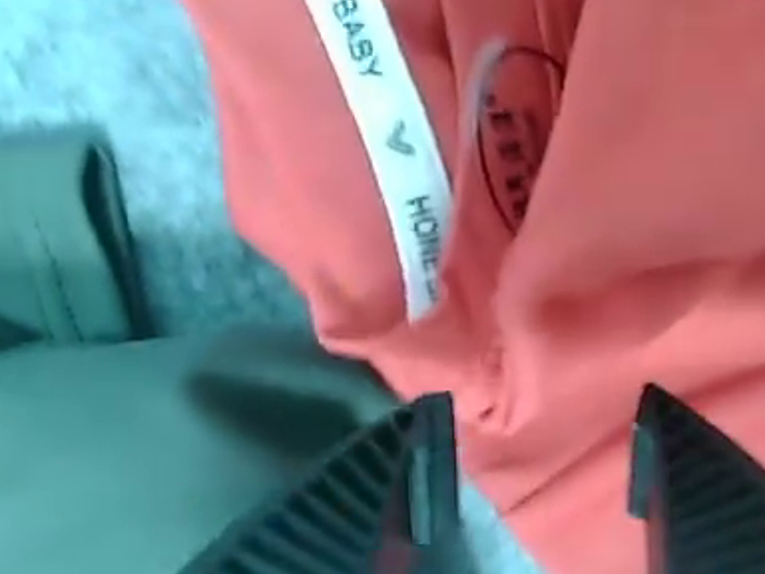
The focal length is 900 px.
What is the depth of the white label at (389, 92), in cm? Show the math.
True size ≈ 1.0 cm
Endpoints: (349, 107), (415, 83)
Apparent size = √((415 - 349)² + (107 - 83)²) = 70 px
Distance = focal length · true size / apparent size = 900 · 1.0 / 70 = 12.9 cm
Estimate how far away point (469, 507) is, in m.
0.181
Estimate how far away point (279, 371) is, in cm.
14.9
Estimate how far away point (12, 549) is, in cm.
14.0
